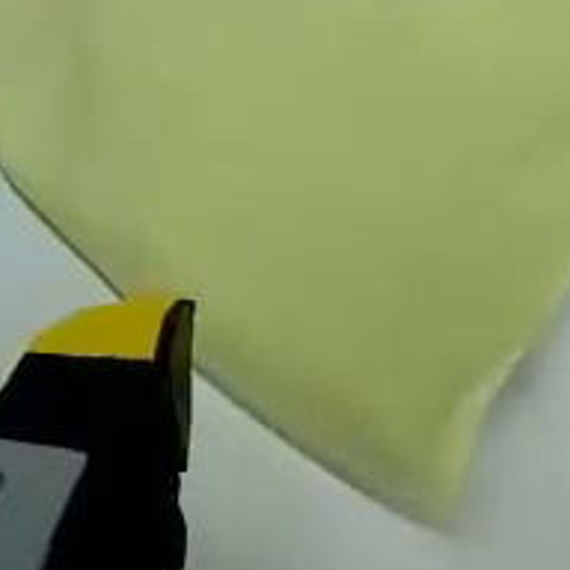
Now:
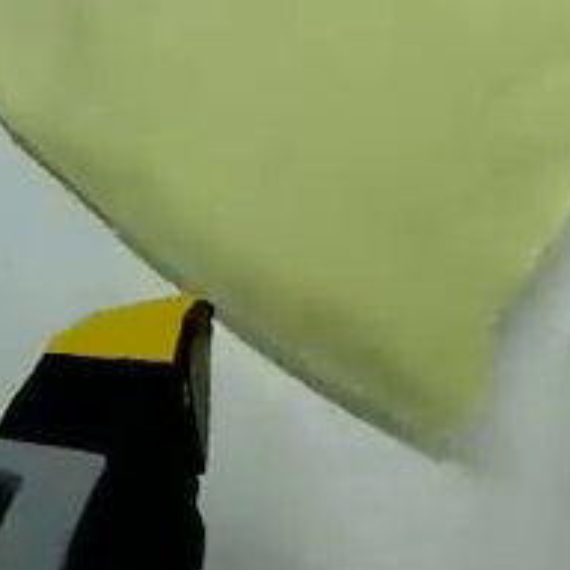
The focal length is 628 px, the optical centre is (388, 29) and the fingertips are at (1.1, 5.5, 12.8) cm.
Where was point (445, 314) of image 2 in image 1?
[444, 395]
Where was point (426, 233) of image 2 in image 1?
[424, 315]
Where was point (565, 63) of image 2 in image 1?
[564, 130]
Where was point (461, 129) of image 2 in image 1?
[460, 206]
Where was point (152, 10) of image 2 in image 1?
[153, 64]
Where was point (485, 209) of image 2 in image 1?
[482, 283]
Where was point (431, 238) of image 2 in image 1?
[430, 321]
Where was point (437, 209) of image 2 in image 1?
[436, 291]
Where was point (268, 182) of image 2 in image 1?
[263, 252]
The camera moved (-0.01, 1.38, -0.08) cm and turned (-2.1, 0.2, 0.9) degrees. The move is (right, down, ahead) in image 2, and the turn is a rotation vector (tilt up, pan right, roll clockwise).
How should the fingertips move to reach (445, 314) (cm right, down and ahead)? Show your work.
In image 1: (444, 395)
Lens distortion: too large to triangulate
Depth: about 13.1 cm
Right of the camera: about 1.3 cm
Down from the camera: about 6.4 cm
From the fingertips = (right, down, depth) - fingertips = (1.3, 6.4, 13.1) - (1.1, 5.5, 12.8) = (0.2, 0.9, 0.3) cm
Would the fingertips close on that exact spot? yes
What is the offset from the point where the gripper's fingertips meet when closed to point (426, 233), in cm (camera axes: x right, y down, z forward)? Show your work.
In image 1: (424, 315)
Lens distortion: too large to triangulate
Depth: about 14.5 cm
Right of the camera: about 0.9 cm
Down from the camera: about 4.9 cm
From the fingertips = (right, down, depth) - fingertips = (0.9, 4.9, 14.5) - (1.1, 5.5, 12.8) = (-0.2, -0.6, 1.7) cm
Would the fingertips close on that exact spot? no
